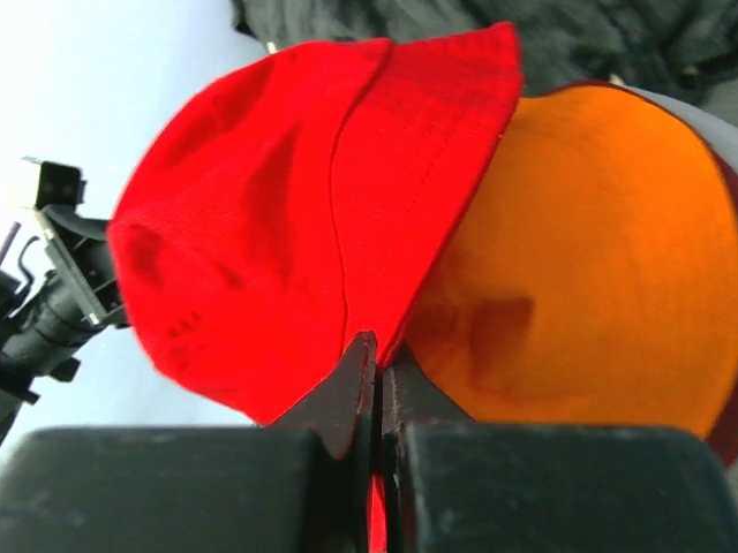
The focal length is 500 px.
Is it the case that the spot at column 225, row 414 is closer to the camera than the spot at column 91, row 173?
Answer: No.
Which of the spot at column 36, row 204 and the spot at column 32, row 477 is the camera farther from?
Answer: The spot at column 36, row 204.
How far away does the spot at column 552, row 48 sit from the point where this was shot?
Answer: 365 millimetres.
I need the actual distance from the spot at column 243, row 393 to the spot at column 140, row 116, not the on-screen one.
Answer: 660 millimetres.
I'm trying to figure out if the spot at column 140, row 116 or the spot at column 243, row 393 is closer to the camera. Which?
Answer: The spot at column 243, row 393.
